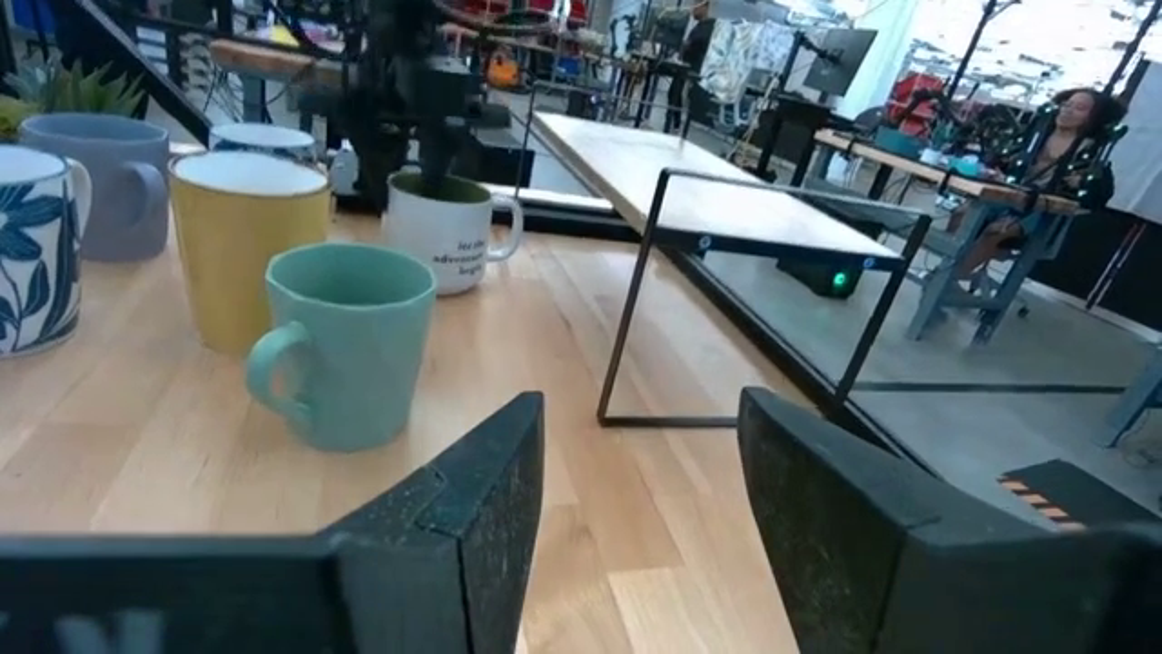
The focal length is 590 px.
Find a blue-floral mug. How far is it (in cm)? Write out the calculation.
Pixel: (46, 184)
Edge pixels: (46, 153), (46, 347)
Span in pixels = 347 - 153 = 194 px
True span ≈ 11.1 cm
Depth = focal length · true span / span in pixels = 590 · 11.1 / 194 = 33.8 cm
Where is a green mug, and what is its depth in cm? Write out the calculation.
Pixel: (353, 291)
Edge pixels: (316, 448), (359, 243)
Span in pixels = √((359 - 316)² + (448 - 243)²) = 209 px
True span ≈ 11.7 cm
Depth = focal length · true span / span in pixels = 590 · 11.7 / 209 = 33.0 cm
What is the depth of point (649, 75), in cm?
427.1
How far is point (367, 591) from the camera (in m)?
0.042
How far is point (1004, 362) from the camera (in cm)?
332.7
